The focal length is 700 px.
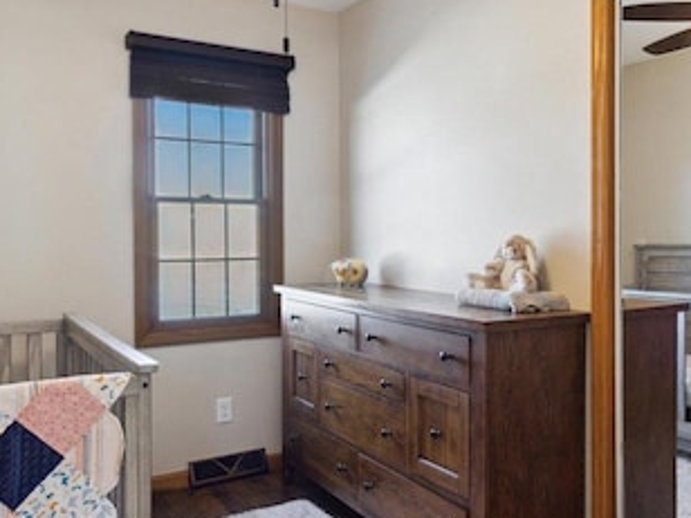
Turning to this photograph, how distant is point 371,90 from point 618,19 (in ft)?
5.47

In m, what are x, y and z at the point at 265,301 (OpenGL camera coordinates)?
(-0.41, -0.22, -3.86)

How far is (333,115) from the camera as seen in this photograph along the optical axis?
13.0 feet

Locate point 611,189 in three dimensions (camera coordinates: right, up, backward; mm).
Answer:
(869, 228, -2199)

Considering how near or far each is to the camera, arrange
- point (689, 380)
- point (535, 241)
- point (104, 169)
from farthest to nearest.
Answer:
point (104, 169) → point (535, 241) → point (689, 380)

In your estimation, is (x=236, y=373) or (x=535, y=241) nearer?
(x=535, y=241)

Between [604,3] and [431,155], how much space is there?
1163 millimetres

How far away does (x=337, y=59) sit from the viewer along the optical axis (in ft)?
13.0

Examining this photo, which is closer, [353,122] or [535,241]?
[535,241]

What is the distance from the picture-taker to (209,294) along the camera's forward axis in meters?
3.75

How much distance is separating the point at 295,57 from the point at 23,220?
5.17 ft

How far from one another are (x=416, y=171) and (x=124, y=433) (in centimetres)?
193

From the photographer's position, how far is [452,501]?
7.56ft

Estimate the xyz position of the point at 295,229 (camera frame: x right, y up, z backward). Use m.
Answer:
(-0.26, 0.17, -3.89)

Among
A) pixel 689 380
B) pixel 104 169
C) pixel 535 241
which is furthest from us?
pixel 104 169

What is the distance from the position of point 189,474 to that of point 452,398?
1.83m

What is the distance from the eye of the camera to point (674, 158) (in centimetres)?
208

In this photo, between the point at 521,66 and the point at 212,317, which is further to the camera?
the point at 212,317

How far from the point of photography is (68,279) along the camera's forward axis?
3414 mm

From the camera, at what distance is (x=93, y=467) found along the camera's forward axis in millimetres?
1730

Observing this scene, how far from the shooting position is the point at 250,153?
12.5 ft

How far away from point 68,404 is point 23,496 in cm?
21

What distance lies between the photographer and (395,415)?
259 centimetres
